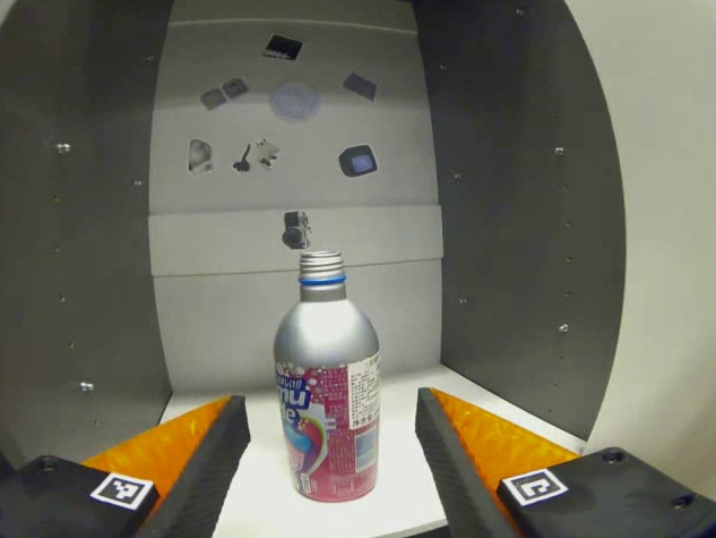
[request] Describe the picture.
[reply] An uncapped silver bottle with a pink printed label stands on a white surface between two gripper fingers, with dark side panels and a pale back wall with small stickers behind it.
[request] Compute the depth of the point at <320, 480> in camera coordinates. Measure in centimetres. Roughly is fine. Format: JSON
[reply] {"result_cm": 20}
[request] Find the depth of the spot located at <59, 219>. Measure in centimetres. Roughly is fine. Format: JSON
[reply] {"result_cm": 16}
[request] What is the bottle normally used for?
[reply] It is normally used for holding a drink.
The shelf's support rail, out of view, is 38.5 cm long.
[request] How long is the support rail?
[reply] 38.5 cm
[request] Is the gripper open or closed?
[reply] The gripper is open.
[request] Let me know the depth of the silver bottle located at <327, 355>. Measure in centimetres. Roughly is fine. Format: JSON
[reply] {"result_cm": 19}
